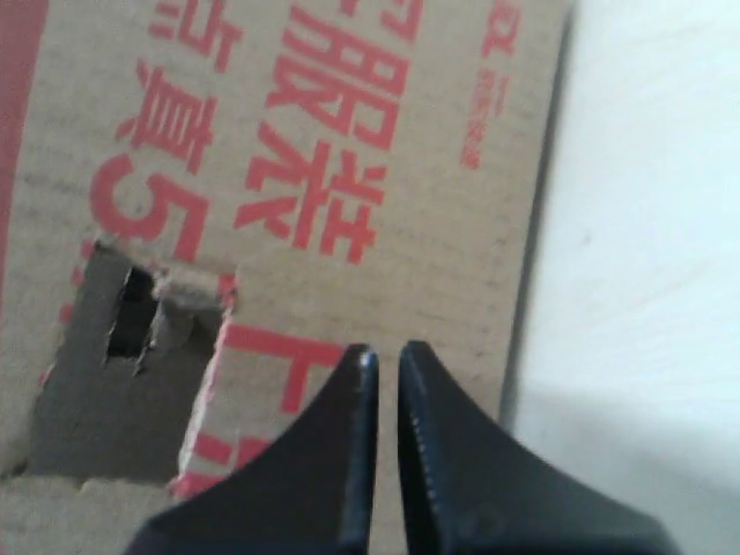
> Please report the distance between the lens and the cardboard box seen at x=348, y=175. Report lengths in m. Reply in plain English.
From where the picture was taken, the cardboard box seen at x=348, y=175 is about 0.130 m away.
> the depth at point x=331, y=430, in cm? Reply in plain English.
From where the picture was taken, point x=331, y=430 is about 8.0 cm away.
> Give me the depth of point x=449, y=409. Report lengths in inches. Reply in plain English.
From the viewpoint of this photo, point x=449, y=409 is 3.4 in away.
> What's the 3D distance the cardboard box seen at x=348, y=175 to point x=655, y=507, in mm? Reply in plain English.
The distance from the cardboard box seen at x=348, y=175 to point x=655, y=507 is 91 mm.
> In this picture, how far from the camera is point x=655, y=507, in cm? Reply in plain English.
The camera is separated from point x=655, y=507 by 11.0 cm.
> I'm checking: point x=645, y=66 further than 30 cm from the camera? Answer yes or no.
no
